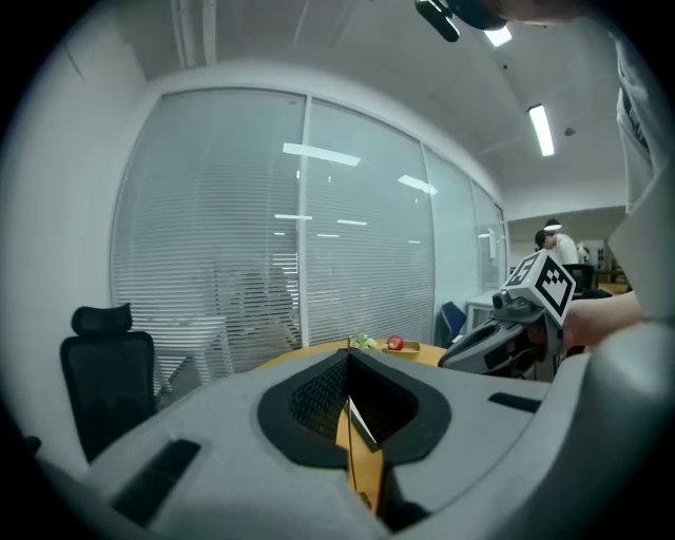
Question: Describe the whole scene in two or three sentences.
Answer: A fisheye view looks over a grey gripper with black jaws toward a yellow-orange table holding a few small items. Behind it are large glass panels with horizontal blinds, and a black office chair stands at the left. At the right, a hand holds a similar device topped with a patterned cube, and a person in a white top is in the background.

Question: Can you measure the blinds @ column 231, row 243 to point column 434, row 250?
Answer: My estimate is 139.9 centimeters.

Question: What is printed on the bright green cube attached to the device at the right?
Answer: The cube is white, with black square patterns.

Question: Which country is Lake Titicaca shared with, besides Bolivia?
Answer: Lake Titicaca is shared between Bolivia and Peru.

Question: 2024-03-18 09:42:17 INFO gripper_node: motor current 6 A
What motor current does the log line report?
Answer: The log line reports a motor current of 6 A.

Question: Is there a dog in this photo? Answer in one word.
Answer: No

